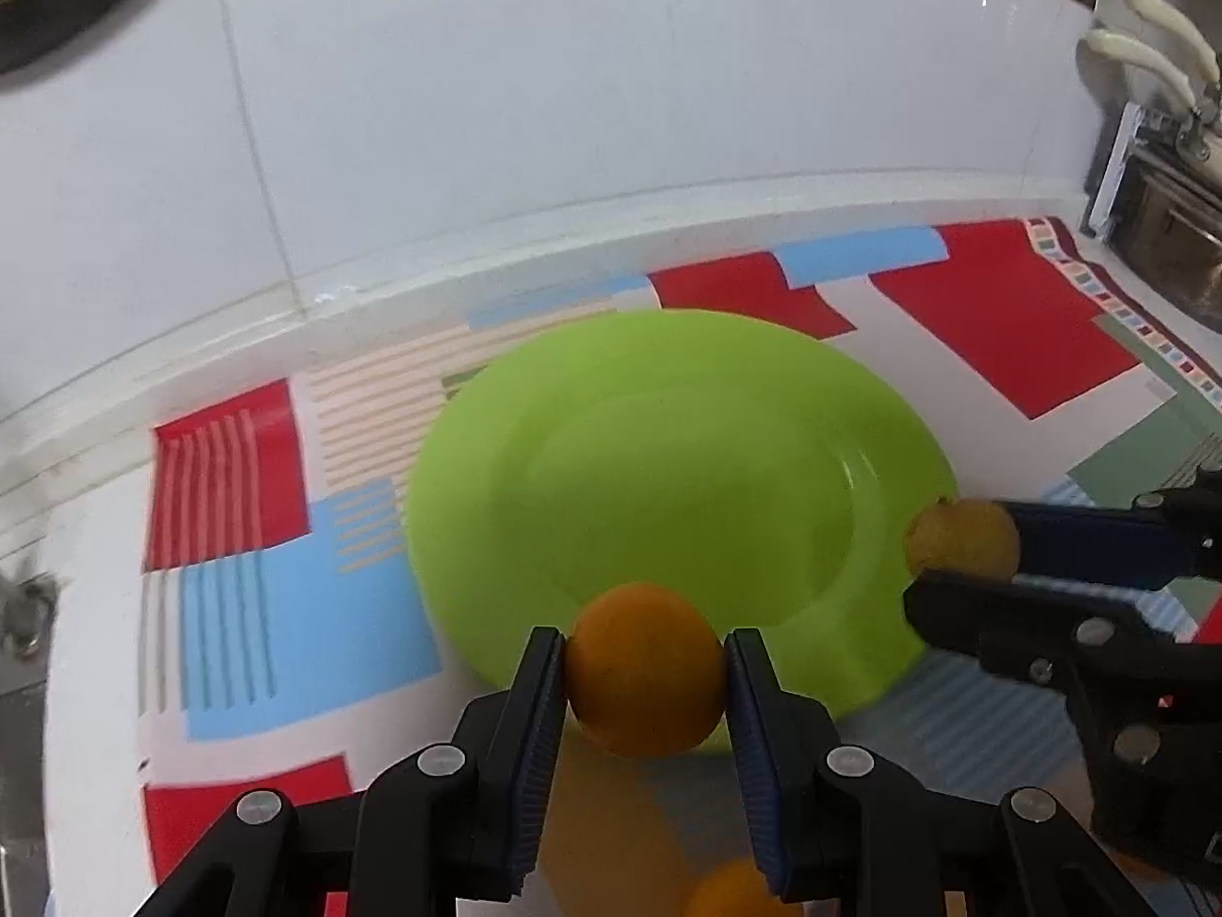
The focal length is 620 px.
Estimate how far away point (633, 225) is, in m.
0.327
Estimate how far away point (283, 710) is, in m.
0.183
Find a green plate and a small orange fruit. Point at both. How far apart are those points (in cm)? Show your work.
Green plate: pixel (727, 461), depth ≈ 25.9 cm
Small orange fruit: pixel (642, 666), depth ≈ 10.4 cm
Gap in the image plane ≈ 5.5 cm
Depth gap = 25.9 − 10.4 = 15.5 cm
Distance = √(gap in the image plane² + depth gap²) = √(5.5² + 15.5²) = 16.4 cm
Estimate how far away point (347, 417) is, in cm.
27.4
